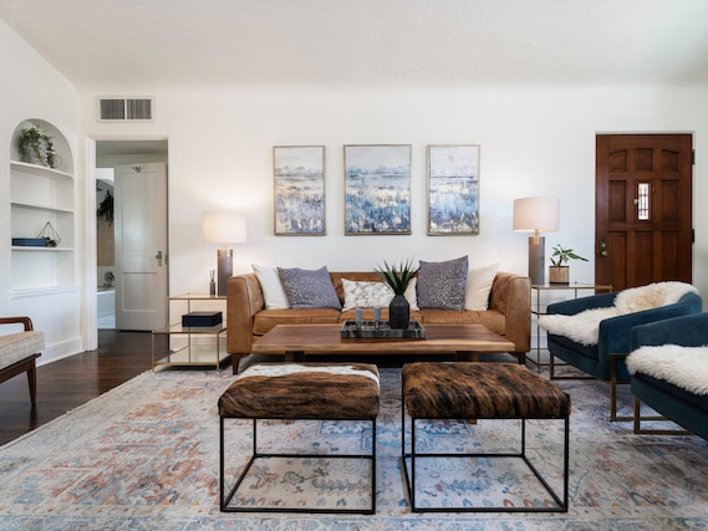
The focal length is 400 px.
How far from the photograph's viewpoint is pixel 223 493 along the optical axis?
4.73 feet

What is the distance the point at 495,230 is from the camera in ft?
13.1

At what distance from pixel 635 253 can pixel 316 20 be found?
3.67 m

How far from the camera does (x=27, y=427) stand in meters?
2.23

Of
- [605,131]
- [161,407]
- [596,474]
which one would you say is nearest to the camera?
[596,474]

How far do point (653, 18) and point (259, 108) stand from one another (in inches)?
131

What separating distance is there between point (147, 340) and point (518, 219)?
4112 mm

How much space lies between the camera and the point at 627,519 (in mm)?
1330

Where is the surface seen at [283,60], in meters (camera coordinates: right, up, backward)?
(-0.59, 1.74, -3.44)

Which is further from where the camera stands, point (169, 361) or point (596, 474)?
point (169, 361)

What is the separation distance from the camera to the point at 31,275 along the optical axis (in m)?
3.78

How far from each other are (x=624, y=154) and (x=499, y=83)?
4.83 feet

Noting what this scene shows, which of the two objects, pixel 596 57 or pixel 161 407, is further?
pixel 596 57

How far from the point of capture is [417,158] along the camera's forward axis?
399 centimetres

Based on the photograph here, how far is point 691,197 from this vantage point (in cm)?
389

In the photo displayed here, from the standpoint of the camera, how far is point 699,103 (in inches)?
151

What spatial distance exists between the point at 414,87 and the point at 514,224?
1617mm

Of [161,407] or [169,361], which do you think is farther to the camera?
[169,361]

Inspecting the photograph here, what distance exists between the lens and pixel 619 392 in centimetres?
263

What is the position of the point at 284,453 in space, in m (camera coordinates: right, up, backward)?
(-0.31, -0.85, -1.85)

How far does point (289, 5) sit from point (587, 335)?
2.87 meters

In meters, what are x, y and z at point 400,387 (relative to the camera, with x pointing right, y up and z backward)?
(0.32, -0.83, -2.75)

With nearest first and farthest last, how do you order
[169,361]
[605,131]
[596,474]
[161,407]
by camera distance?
[596,474] → [161,407] → [169,361] → [605,131]
